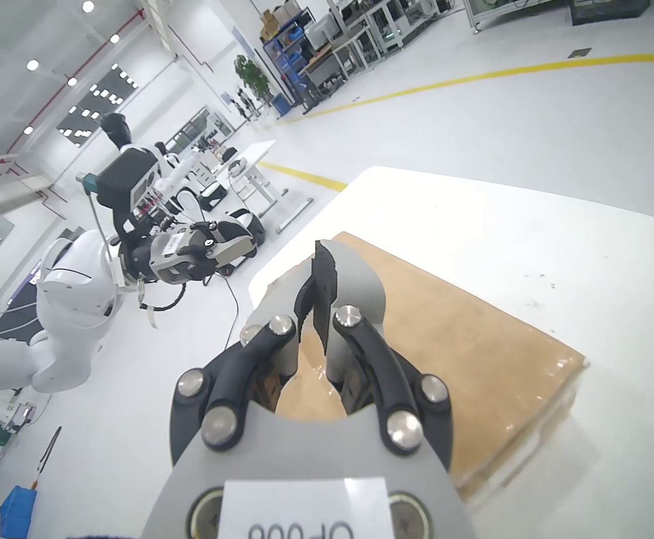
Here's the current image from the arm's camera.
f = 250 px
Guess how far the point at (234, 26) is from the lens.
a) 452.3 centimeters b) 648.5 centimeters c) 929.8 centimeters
a)
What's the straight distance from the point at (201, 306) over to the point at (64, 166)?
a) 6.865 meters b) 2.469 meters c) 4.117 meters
a)
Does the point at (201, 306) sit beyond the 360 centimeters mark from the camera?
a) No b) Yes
a)
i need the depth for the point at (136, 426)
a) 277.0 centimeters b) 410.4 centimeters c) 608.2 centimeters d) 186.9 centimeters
d)
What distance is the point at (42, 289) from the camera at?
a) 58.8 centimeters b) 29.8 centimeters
b)
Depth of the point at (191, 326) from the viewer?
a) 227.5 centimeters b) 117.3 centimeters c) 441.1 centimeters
a)
